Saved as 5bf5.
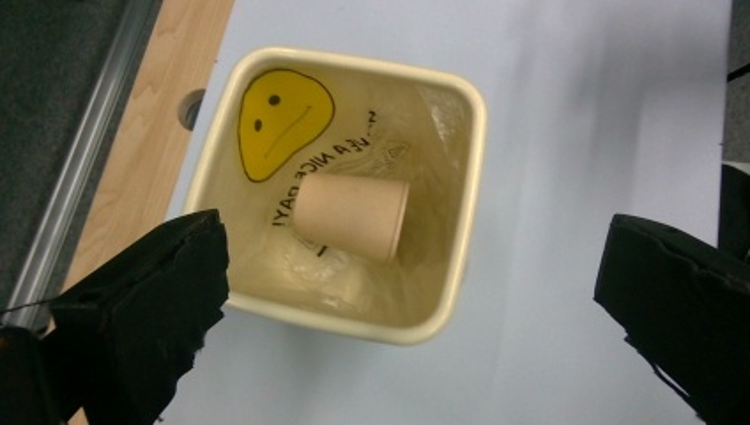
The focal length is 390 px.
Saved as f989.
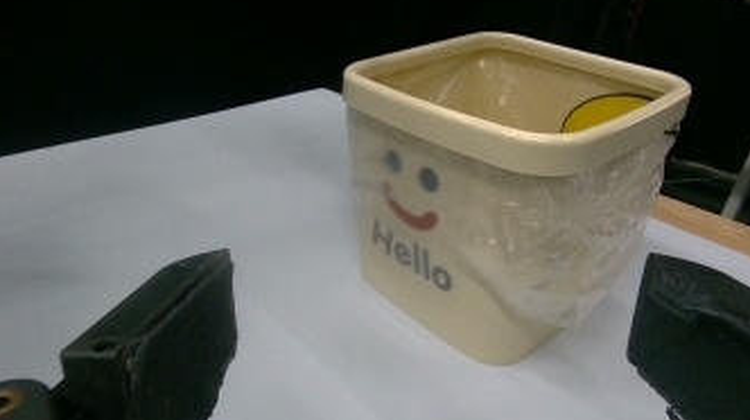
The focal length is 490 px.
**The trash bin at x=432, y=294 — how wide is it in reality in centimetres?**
Close to 17.4 cm.

